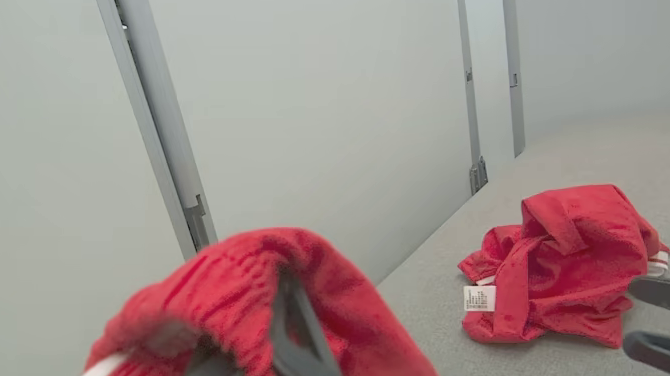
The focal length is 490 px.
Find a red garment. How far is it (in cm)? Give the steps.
Pixel: (559, 263)
Opposite edges: (561, 332), (566, 188)
Apparent size = sqrt((566 - 561)**2 + (332 - 188)**2) = 144 px
Real size ~ 13.3 cm
Distance = focal length * real size / apparent size = 490 * 13.3 / 144 = 45.3 cm
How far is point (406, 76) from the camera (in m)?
1.203
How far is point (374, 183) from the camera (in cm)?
113.3
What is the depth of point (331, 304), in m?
0.099
